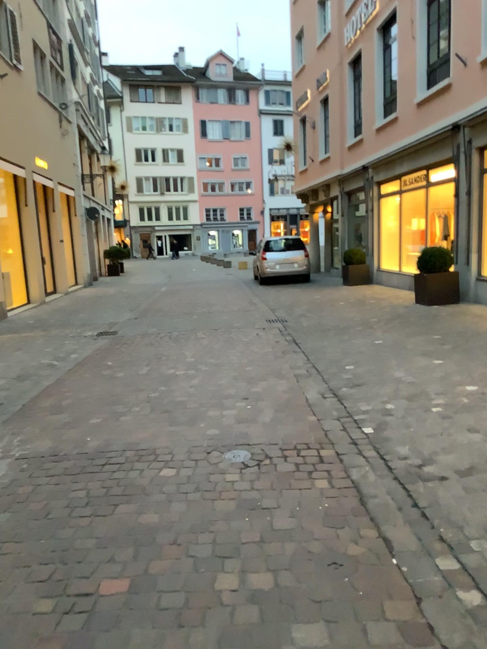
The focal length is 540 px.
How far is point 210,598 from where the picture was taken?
2002mm

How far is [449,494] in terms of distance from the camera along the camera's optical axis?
271cm

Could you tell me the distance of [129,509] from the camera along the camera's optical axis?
2.72m

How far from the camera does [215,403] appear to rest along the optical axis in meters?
4.48

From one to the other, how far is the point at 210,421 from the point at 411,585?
2.21 meters

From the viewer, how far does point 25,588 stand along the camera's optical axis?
2.12 meters

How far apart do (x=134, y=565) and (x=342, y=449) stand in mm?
1627

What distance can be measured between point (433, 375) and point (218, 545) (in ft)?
10.4

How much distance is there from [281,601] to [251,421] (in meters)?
2.07

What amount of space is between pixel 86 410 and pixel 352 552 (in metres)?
2.77

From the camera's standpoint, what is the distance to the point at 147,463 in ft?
10.8

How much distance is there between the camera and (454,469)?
299 centimetres

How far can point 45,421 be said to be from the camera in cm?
423

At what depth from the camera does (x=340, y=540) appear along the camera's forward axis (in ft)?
7.77

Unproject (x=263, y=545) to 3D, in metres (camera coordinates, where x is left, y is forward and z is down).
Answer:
(-0.09, 2.35, 1.00)

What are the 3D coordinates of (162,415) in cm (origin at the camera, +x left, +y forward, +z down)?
(63, 421, 77)

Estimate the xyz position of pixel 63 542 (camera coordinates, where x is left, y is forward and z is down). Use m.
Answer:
(0.82, 2.44, 1.03)
